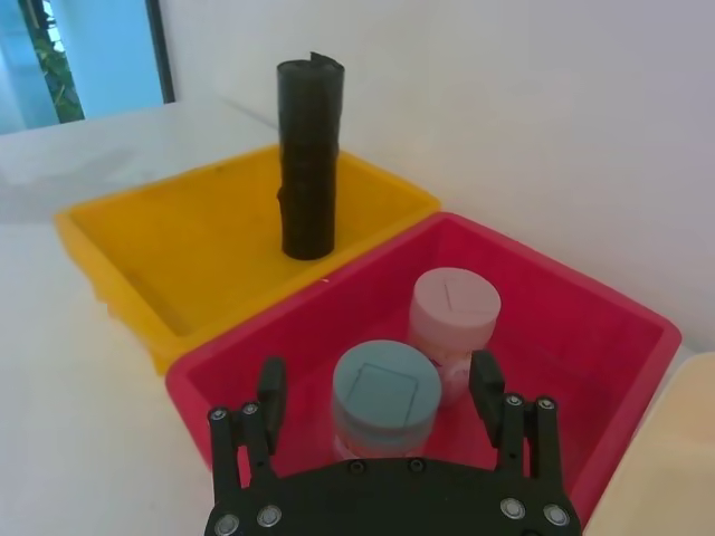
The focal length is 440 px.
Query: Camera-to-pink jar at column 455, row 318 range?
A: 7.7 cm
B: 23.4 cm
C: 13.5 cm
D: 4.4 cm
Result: B
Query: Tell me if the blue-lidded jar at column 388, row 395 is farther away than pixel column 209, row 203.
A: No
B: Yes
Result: A
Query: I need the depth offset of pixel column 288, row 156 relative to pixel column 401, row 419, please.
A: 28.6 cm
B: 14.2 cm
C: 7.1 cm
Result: B
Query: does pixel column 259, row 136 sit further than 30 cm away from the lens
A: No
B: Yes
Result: B
